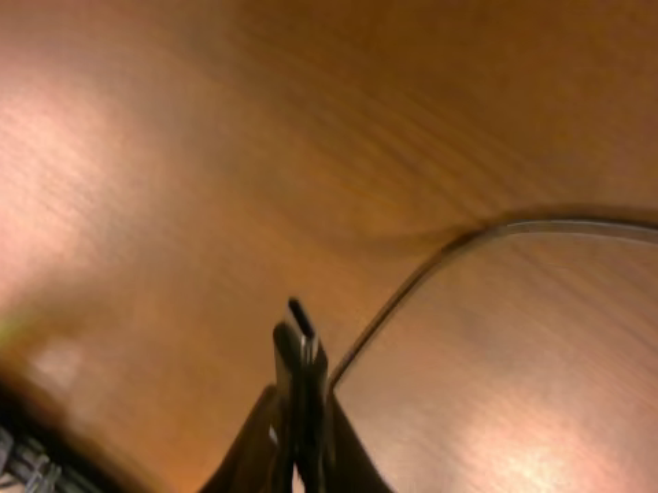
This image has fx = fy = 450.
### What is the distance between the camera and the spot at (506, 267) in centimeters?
23.3 centimetres

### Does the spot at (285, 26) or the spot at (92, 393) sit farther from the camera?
The spot at (92, 393)

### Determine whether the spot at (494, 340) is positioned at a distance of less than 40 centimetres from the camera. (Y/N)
Y

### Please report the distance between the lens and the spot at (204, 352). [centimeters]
29.1 centimetres

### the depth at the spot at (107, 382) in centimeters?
31.9 centimetres

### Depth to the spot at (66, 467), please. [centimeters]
34.9 centimetres

